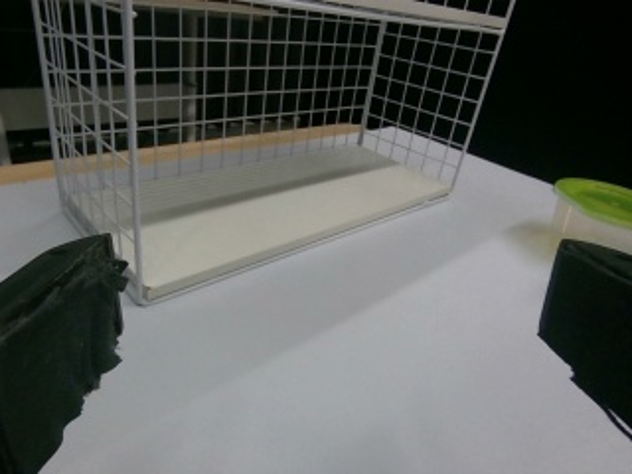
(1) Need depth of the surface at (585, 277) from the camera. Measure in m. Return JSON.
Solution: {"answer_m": 0.084}
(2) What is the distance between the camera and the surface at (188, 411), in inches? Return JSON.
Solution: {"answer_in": 8.6}
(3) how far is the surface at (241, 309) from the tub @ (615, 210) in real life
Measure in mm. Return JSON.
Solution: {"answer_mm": 367}
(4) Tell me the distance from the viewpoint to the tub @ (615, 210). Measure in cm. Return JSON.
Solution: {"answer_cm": 42.3}
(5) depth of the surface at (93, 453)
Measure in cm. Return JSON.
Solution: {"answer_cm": 19.0}
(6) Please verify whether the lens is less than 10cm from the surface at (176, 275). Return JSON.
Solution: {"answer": false}
